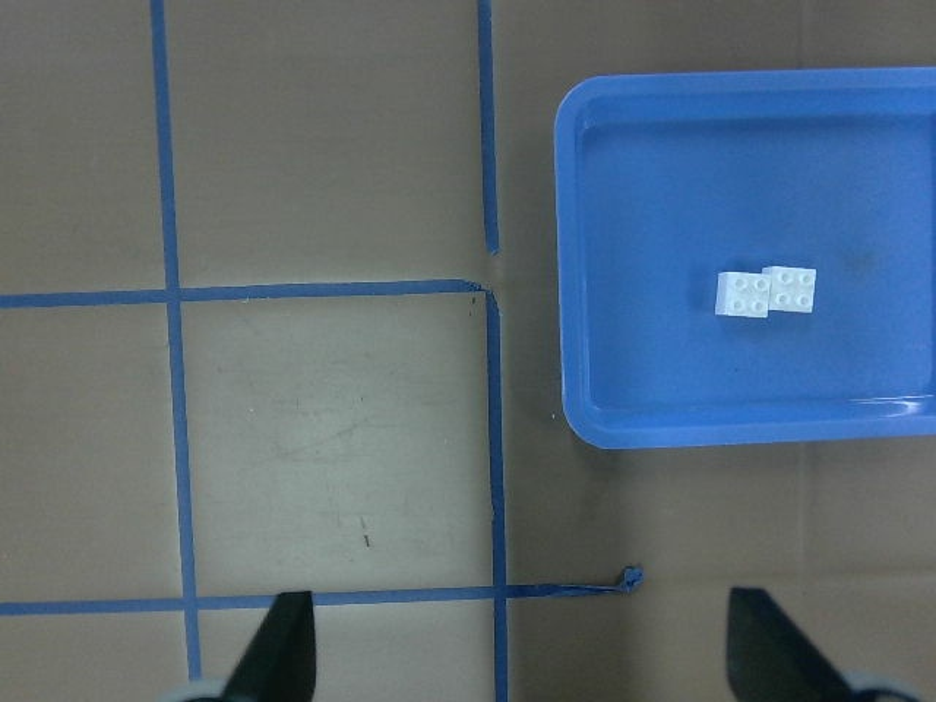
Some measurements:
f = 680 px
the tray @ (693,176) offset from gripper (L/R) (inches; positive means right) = 6.1
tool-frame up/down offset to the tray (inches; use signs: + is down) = -6.0
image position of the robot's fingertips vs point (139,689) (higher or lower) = higher
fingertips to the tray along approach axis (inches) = 14.5
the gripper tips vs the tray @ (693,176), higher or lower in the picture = lower
